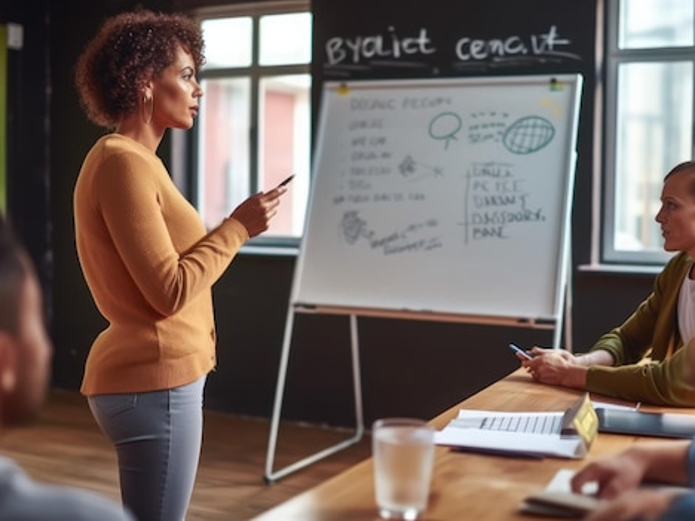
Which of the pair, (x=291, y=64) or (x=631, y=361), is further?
(x=291, y=64)

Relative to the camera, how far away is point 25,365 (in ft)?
2.82

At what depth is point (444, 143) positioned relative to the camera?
3.72 m

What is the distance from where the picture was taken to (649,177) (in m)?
3.93

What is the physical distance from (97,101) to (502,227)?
6.33 feet

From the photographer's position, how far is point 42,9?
516 centimetres

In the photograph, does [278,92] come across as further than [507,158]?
Yes

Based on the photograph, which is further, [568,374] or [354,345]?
[354,345]

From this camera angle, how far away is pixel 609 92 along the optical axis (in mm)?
3883

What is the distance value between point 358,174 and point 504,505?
2753 millimetres

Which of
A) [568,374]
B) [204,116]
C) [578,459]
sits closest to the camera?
[578,459]

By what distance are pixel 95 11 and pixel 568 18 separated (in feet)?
7.95

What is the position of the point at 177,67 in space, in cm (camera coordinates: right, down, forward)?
(-33, -38, 196)

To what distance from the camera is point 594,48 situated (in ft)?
12.6

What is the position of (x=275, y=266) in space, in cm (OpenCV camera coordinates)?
(-33, 3, 456)

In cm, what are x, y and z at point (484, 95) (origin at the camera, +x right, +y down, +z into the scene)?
(51, -61, 369)

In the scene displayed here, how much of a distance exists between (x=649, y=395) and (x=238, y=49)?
3435 mm

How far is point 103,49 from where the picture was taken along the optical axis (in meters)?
1.91

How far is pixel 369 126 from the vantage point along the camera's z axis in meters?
3.87

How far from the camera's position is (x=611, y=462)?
3.93 feet

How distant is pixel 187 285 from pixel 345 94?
7.66ft

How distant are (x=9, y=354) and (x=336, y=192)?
10.1 ft

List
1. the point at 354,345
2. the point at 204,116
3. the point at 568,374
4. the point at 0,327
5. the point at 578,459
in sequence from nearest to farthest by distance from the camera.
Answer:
the point at 0,327 → the point at 578,459 → the point at 568,374 → the point at 354,345 → the point at 204,116
